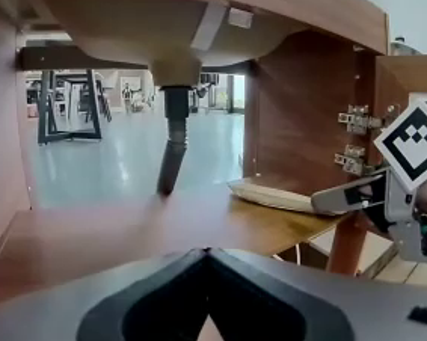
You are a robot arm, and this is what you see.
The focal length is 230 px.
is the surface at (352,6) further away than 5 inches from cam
Yes.
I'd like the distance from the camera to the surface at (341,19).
Approximately 8.4 inches.
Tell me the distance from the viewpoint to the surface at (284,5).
Approximately 6.7 inches.
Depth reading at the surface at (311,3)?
I'd estimate 7.3 inches.
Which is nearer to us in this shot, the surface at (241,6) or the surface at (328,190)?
the surface at (241,6)
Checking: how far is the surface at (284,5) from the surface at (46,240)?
approx 15.1 inches
